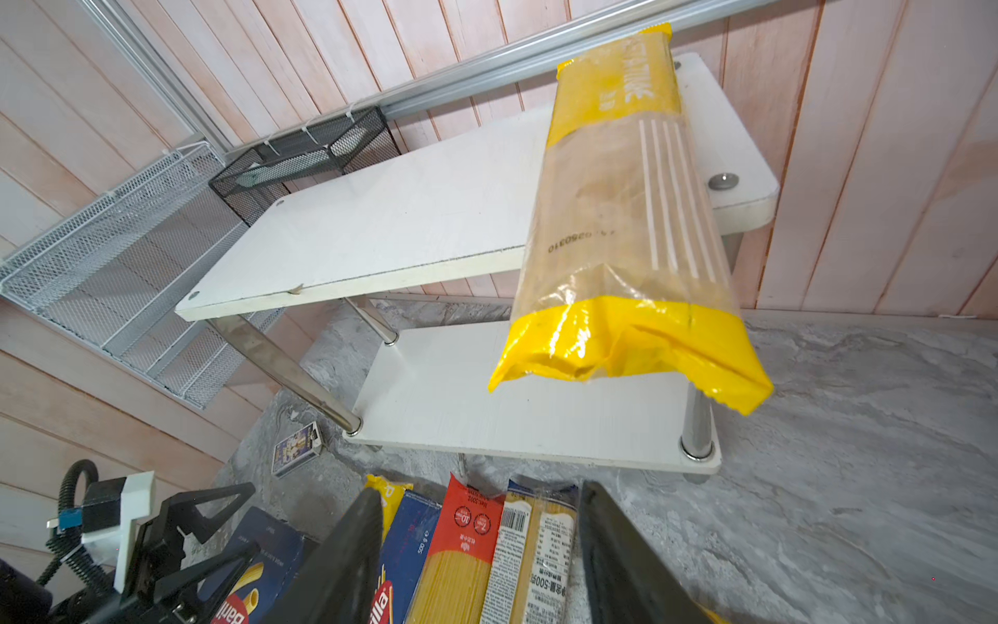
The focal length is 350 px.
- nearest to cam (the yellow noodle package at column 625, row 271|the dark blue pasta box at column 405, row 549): the yellow noodle package
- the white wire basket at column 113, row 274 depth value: 24.0 inches
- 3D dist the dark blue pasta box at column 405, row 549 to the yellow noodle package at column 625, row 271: 17.3 inches
